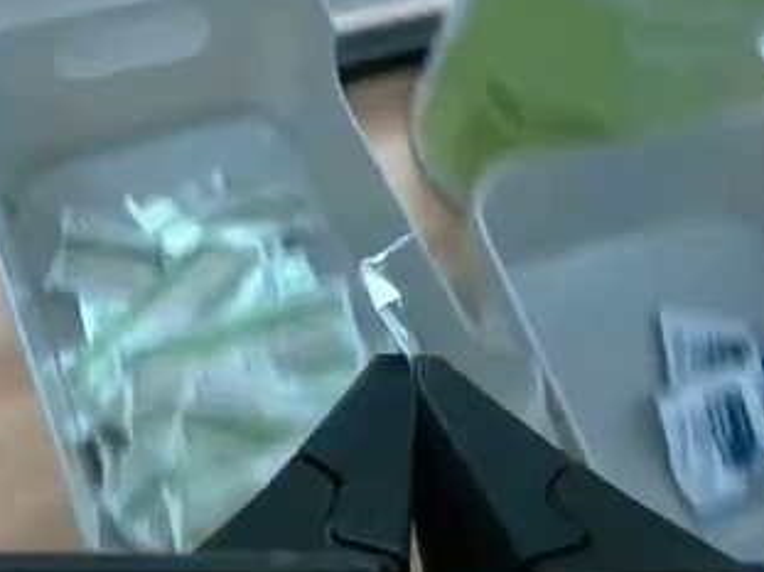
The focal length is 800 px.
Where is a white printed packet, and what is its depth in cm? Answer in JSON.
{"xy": [725, 448], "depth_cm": 31.4}
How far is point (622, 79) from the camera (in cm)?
26.5
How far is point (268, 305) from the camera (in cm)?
27.2
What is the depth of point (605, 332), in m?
0.339
